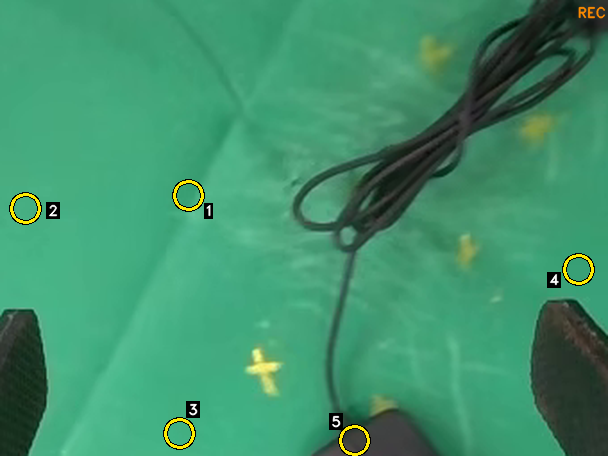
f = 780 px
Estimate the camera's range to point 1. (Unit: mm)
305 mm

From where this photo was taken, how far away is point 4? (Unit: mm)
351 mm

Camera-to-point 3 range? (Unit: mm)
322 mm

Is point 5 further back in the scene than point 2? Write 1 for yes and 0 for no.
1

